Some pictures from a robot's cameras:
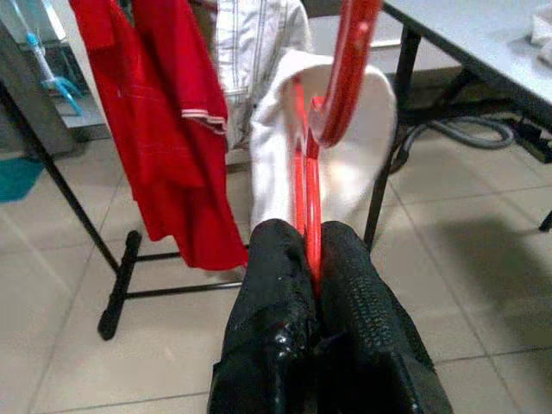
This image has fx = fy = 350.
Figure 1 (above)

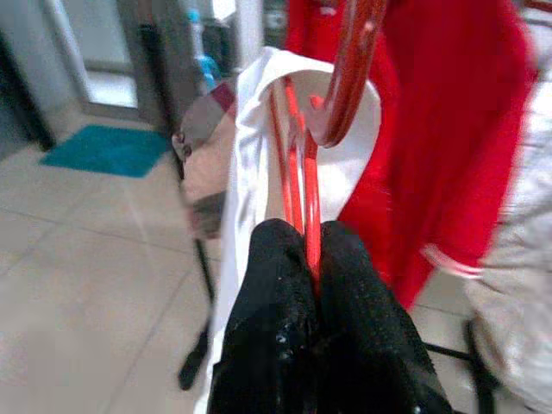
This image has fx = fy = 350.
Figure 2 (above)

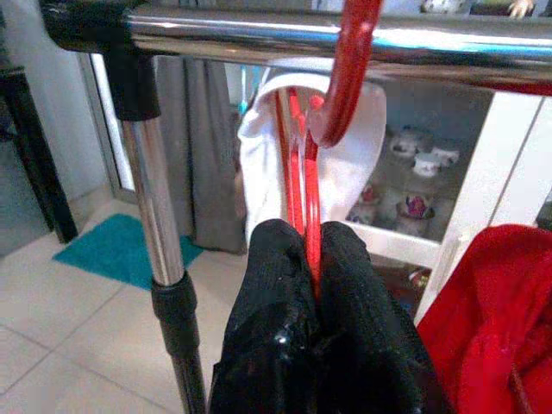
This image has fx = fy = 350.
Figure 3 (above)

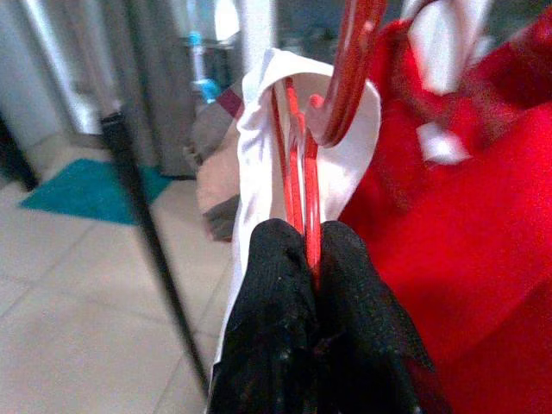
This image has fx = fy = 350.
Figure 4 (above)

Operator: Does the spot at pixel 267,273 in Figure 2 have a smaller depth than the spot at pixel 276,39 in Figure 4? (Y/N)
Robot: Y.
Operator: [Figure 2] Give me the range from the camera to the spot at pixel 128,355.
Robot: 85.0 centimetres.
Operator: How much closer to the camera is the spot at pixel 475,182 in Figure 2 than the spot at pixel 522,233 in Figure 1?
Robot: 72.9 centimetres.
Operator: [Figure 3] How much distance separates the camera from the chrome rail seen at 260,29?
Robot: 15.1 centimetres.
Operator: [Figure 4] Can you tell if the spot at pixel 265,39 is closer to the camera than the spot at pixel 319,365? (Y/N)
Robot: N.
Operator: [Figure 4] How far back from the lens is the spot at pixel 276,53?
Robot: 14.3 centimetres.
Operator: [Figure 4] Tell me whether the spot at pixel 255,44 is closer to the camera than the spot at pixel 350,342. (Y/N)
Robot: N.
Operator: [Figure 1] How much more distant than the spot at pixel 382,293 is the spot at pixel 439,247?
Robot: 93.3 centimetres.
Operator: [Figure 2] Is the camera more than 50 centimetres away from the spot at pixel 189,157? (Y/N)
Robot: N.
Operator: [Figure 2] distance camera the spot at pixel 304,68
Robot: 12.4 centimetres.
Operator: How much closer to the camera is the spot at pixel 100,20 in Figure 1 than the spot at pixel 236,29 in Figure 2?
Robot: 39.1 centimetres.
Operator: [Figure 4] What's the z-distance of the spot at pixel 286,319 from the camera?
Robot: 6.1 centimetres.
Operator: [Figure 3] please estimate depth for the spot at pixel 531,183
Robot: 55.8 centimetres.
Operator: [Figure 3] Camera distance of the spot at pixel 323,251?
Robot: 8.2 centimetres.
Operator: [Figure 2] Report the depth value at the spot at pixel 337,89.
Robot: 6.1 centimetres.
